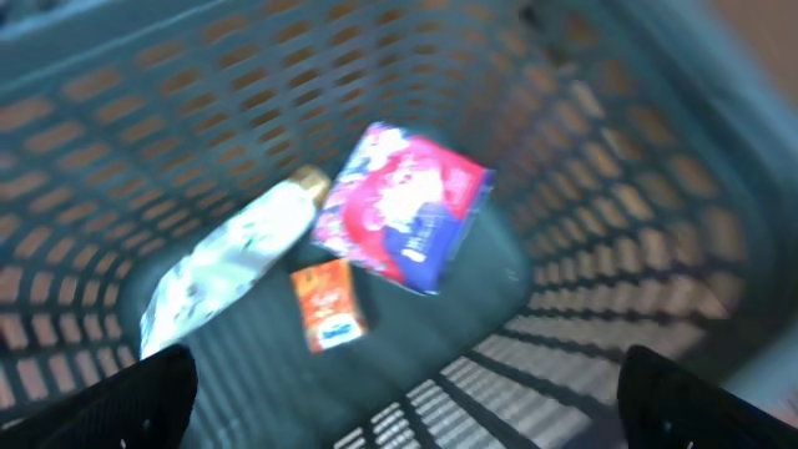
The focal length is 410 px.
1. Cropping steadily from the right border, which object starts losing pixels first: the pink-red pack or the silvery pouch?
the pink-red pack
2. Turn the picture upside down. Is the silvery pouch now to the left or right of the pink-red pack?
right
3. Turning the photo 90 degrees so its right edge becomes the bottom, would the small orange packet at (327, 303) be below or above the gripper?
above
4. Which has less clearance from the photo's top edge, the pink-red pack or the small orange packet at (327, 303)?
the pink-red pack
